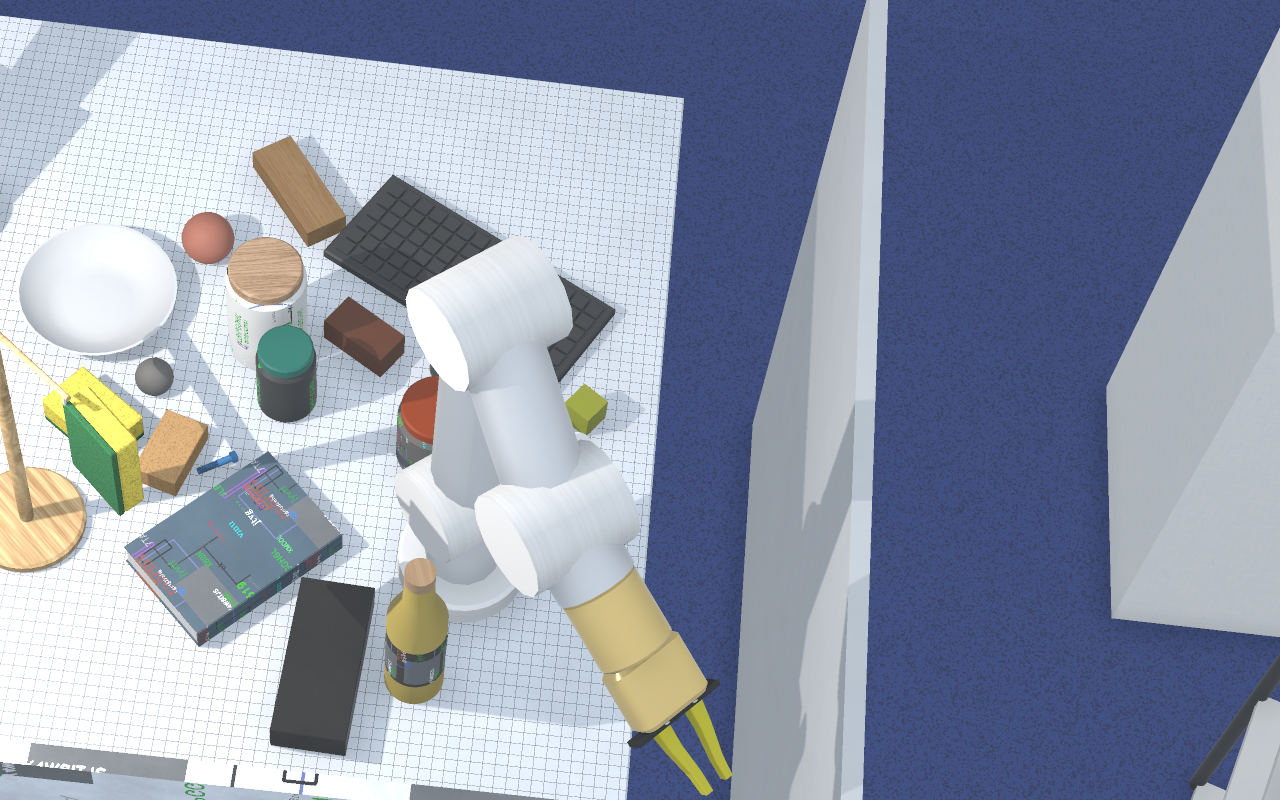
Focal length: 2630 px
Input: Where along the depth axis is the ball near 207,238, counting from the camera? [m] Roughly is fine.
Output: About 2.8 m.
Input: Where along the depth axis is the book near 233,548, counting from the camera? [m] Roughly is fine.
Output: About 2.7 m.
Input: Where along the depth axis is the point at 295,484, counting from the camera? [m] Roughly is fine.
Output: About 2.7 m.
